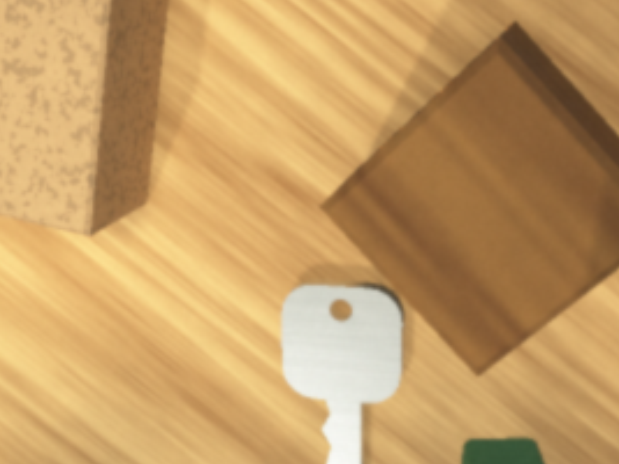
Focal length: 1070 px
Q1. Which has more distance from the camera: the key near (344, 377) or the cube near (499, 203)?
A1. The key

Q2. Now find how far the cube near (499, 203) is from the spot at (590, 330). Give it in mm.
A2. About 45 millimeters

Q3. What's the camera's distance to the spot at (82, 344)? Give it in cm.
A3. About 20.1 centimeters

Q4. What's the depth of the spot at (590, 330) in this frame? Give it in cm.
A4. About 17.7 centimeters

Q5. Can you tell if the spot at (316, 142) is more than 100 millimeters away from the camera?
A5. Yes

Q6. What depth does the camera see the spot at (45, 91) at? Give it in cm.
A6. About 16.2 centimeters

